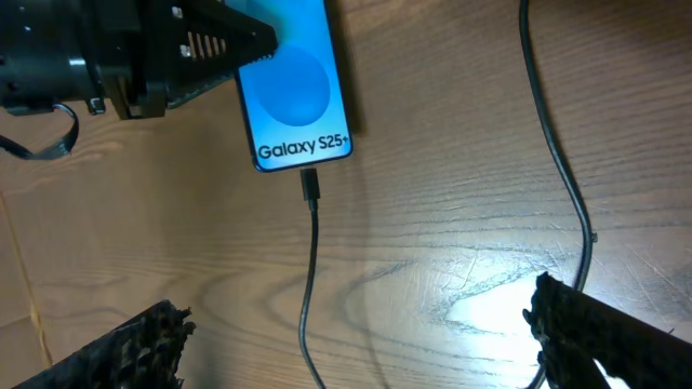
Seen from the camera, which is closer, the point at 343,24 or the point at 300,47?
the point at 300,47

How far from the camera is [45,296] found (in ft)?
2.329

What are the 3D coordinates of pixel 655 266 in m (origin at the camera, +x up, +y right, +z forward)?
(-0.042, 0.178, 0.198)

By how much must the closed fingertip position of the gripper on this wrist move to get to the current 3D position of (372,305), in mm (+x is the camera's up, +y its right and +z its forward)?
(-62, 26, 207)

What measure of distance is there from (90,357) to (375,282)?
245 mm

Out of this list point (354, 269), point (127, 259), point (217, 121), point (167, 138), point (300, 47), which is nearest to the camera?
point (300, 47)

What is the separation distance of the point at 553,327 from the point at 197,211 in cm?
38.8

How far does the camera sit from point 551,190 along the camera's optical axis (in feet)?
0.714

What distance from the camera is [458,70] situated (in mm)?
233

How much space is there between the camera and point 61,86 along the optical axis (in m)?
0.167

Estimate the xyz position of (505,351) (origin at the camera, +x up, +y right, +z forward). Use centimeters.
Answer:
(-11.4, 11.7, 25.0)

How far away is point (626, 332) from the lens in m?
0.065

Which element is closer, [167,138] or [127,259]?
[167,138]

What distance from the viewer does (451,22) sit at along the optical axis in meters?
0.231

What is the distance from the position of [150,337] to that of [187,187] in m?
0.353

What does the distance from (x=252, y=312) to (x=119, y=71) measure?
29.1 centimetres

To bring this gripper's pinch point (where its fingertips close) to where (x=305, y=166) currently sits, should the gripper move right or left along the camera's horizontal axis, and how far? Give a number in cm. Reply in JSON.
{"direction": "left", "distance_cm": 2.7}

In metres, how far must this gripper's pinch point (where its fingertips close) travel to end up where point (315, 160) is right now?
0.159

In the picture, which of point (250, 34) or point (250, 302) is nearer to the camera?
point (250, 34)

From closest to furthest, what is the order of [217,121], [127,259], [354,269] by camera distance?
[354,269] < [217,121] < [127,259]

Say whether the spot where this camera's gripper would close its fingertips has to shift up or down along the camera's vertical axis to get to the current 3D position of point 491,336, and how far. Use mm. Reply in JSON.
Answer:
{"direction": "down", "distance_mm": 70}

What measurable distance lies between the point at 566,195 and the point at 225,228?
31.7 centimetres

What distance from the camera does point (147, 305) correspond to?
0.502 metres

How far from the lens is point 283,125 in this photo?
0.235 m

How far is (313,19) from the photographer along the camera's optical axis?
240 mm

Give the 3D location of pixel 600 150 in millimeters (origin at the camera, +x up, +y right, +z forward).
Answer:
(24, 149, 201)

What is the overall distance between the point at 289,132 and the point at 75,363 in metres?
0.186
